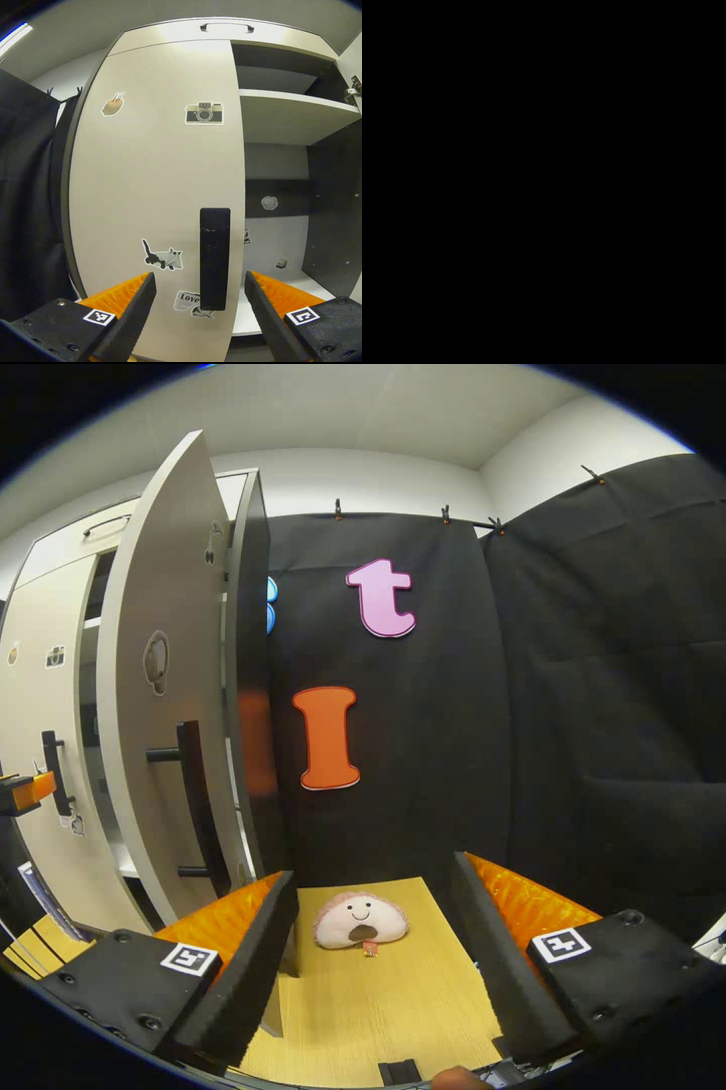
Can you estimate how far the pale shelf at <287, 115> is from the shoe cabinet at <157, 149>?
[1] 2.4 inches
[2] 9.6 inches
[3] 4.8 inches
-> 2
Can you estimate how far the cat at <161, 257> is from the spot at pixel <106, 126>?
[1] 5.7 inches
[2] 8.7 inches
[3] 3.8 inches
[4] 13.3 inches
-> 2
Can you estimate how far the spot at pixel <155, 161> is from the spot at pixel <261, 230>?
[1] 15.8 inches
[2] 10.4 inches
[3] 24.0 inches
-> 1
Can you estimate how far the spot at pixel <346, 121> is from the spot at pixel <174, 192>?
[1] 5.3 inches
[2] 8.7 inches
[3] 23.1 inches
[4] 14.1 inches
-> 4
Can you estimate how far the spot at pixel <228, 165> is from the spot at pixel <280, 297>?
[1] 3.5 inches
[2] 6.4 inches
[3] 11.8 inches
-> 2
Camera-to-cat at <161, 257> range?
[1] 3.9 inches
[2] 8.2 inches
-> 2
